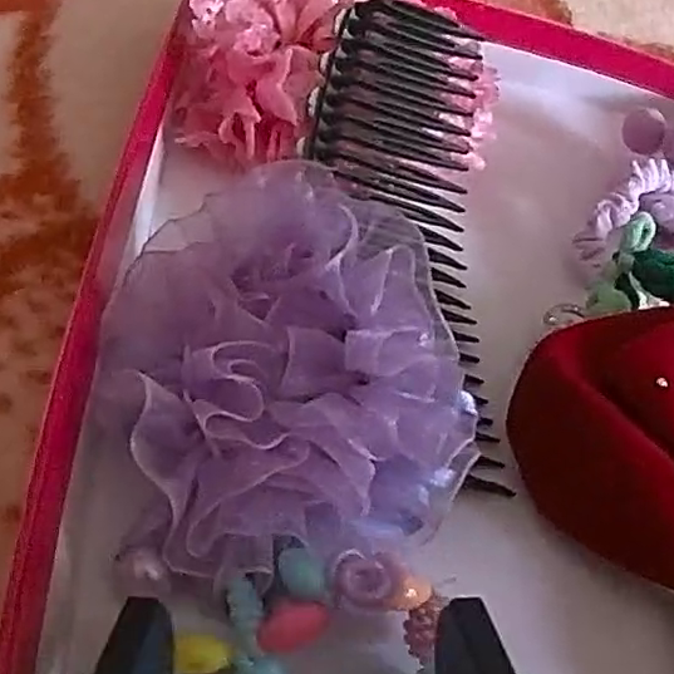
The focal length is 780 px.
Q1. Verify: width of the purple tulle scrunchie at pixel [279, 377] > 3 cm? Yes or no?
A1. Yes.

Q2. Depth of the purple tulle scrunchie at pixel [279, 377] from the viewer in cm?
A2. 13.2

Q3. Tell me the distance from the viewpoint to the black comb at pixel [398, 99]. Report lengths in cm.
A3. 19.0

